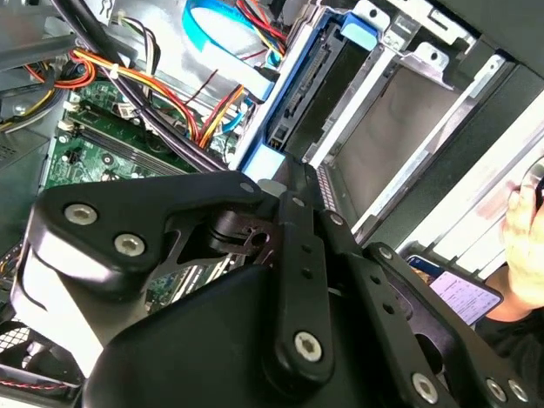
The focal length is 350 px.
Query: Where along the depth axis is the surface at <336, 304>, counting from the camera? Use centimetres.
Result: 9.2 centimetres.
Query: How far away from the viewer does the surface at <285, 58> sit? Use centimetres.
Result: 17.3 centimetres.
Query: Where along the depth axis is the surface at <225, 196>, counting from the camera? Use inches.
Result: 4.1 inches.
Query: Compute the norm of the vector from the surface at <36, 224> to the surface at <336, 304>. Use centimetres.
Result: 7.2 centimetres.
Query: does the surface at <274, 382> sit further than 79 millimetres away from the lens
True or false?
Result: False.
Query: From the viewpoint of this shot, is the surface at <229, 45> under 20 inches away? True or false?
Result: True.
